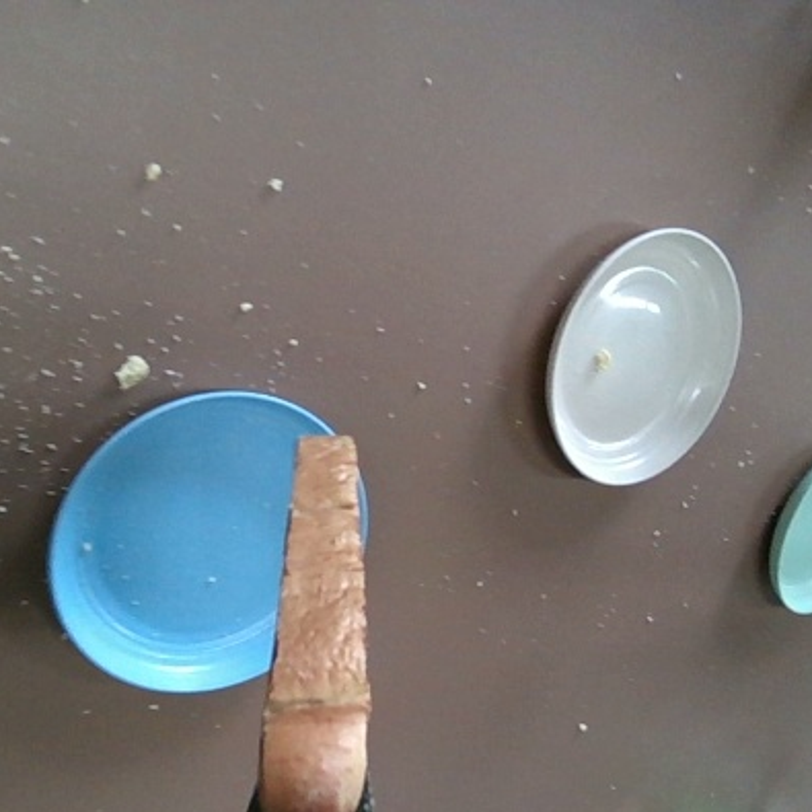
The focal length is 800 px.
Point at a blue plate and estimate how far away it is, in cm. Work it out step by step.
Pixel: (167, 535)
Edges: (138, 685), (216, 393)
Size in the image = √((216 - 138)² + (685 - 393)²) = 302 px
Physical size ≈ 18.6 cm
Depth = focal length × physical size / size in the image = 800 × 18.6 / 302 = 49.3 cm
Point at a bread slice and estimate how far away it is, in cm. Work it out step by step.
Pixel: (319, 693)
Edges: (276, 655), (365, 660)
Size in the image = √((365 - 276)² + (660 - 655)²) = 89 px
Physical size ≈ 1.6 cm
Depth = focal length × physical size / size in the image = 800 × 1.6 / 89 = 14.4 cm
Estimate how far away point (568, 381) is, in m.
0.59
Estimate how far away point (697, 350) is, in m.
0.64
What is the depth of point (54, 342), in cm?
41.4
